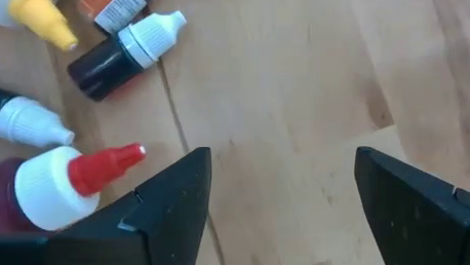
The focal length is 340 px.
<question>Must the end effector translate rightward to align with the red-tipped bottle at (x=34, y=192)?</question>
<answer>no</answer>
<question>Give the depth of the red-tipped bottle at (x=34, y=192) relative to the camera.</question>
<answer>111 millimetres</answer>
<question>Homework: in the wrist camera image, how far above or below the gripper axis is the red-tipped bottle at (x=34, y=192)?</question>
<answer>down: 9 millimetres</answer>
